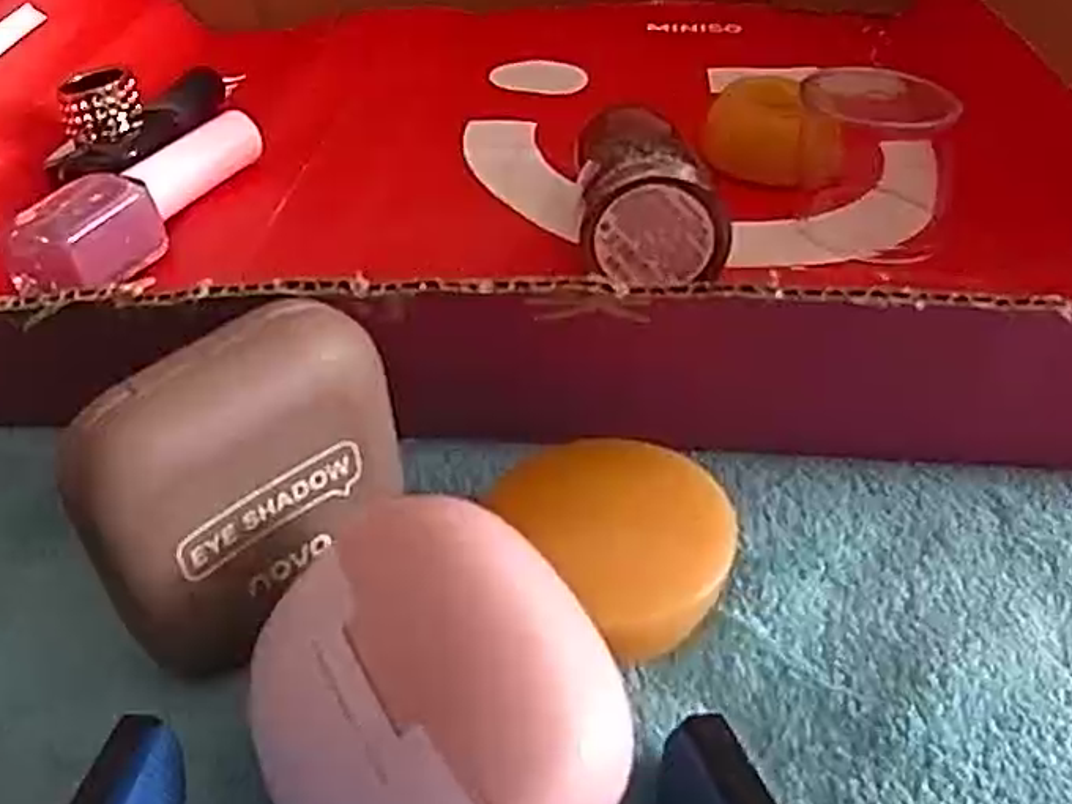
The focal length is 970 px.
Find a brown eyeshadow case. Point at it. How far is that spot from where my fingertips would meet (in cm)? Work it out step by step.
Where the fingertips would meet: pixel (424, 753), depth: about 12.9 cm
Brown eyeshadow case: pixel (207, 476), depth: about 12.3 cm
Forward = object depth - fingertip depth = 12.3 - 12.9 = -0.6 cm
Right of the fingertips: about -2.8 cm
Down from the fingertips: about -3.8 cm
Distance = sqrt(forward^2 + right^2 + down^2) = sqrt((-0.6)^2 + (-2.8)^2 + (-3.8)^2) = 4.8 cm
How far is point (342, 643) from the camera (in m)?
0.110
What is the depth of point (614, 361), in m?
0.145
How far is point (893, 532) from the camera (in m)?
0.145
